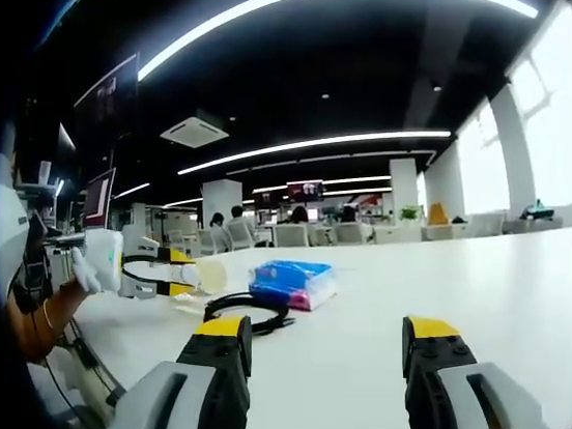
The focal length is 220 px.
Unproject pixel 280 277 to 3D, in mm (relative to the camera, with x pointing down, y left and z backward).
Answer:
(112, 12, -381)

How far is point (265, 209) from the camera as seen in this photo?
15.750ft

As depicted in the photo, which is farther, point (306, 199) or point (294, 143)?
point (306, 199)

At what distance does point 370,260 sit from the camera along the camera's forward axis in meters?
0.721

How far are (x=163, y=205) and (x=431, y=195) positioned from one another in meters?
6.521

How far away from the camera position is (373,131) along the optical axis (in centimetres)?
371.0

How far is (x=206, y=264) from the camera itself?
0.455m

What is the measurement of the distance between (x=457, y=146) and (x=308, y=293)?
13.638 ft

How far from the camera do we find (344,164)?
15.366 ft

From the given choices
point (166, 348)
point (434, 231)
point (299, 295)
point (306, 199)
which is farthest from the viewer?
point (306, 199)

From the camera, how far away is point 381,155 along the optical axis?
445.8 cm

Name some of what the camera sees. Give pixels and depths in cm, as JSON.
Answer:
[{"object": "tissue pack", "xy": [294, 280], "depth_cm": 36.2}]

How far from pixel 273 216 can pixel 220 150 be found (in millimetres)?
1818

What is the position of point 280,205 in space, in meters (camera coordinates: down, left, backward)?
(-0.190, 0.123, -4.736)

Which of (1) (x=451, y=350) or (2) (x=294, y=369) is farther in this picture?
(2) (x=294, y=369)

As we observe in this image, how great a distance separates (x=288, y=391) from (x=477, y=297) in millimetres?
309

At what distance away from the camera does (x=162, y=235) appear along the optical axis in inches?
190.76

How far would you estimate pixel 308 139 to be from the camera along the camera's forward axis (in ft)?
13.197
